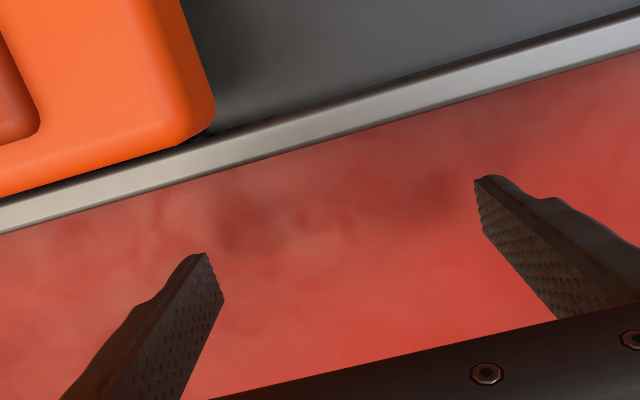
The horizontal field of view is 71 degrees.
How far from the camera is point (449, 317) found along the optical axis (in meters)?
0.226

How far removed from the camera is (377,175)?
0.205 m

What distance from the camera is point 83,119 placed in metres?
0.112

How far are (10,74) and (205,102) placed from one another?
0.046 m

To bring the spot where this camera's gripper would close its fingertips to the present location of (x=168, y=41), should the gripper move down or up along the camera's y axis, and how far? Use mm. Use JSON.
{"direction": "up", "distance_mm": 58}

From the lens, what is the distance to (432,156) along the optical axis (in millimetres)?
202

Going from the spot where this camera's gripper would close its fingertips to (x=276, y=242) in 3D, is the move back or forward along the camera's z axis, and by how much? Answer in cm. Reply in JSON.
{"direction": "forward", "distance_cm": 3.1}

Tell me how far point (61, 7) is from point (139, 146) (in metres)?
0.036

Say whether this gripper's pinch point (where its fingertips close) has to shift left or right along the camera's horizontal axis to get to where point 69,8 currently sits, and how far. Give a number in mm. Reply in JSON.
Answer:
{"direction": "left", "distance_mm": 67}

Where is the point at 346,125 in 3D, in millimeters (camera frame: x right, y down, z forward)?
(9, -25, 153)

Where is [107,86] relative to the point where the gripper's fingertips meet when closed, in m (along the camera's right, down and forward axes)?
(-0.061, -0.045, -0.075)

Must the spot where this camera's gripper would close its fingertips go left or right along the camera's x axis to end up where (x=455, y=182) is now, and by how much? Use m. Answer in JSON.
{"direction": "right", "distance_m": 0.052}

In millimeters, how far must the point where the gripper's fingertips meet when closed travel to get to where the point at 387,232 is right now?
36

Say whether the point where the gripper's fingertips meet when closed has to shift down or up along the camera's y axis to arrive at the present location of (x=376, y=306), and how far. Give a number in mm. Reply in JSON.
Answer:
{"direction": "down", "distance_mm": 36}

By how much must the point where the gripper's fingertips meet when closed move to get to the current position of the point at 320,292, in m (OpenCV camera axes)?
(-0.009, 0.028, 0.039)

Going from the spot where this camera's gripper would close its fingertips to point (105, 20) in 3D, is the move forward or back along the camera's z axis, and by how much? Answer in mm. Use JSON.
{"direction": "back", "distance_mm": 79}

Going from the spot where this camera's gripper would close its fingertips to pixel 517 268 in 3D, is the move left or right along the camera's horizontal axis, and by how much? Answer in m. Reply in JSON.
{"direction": "right", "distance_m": 0.054}

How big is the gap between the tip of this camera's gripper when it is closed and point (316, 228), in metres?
0.031

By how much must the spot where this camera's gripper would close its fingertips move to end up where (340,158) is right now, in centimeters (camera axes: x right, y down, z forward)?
(0.0, -3.6, 1.8)

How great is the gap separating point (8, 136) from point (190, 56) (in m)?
0.050
